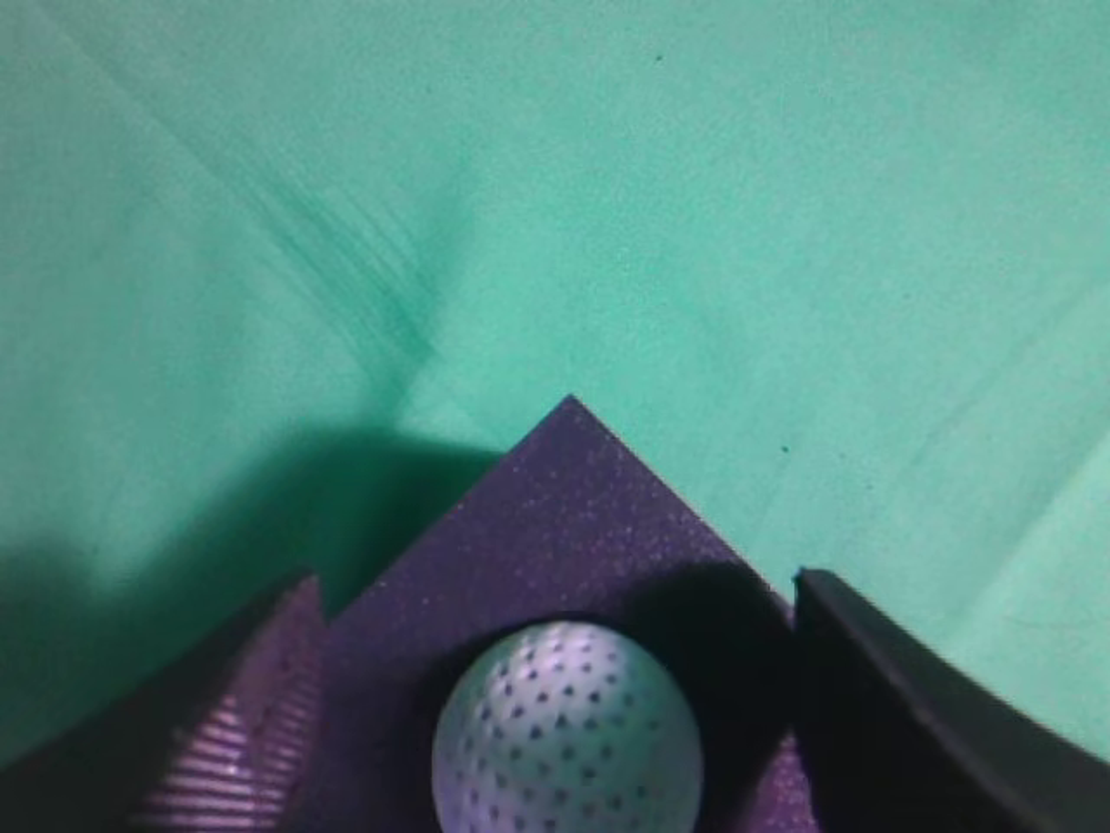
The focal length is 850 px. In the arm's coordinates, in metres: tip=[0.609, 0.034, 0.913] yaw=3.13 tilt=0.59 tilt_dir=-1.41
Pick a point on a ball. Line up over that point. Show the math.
Ball: at (569, 729)
Going straight down, the gripper lands at: (561, 556)
Gap right in the picture ≈ 0.002 m
Gap up in the picture ≈ -0.023 m
Picture right, in the arm's axes = (cos(yaw), sin(yaw)) = (cos(3.13), sin(3.13)) = (-1.000, 0.012)
Picture up, in the arm's axes = (-sin(yaw), cos(yaw)) = (-0.012, -1.000)
Move = gap right * picture right + gap up * picture up = 0.002 * (-1.000, 0.012) + (-0.023) * (-0.012, -1.000) = (-0.002, 0.023) m
New position = tip + move = (0.609, 0.034) + (-0.002, 0.023) = (0.607, 0.057) m
Length of the move = sqrt((-0.002)^2 + 0.023^2) = 0.023 m
Lined up before the move (within 0.02 m)? 0.023 >= 0.02, so no
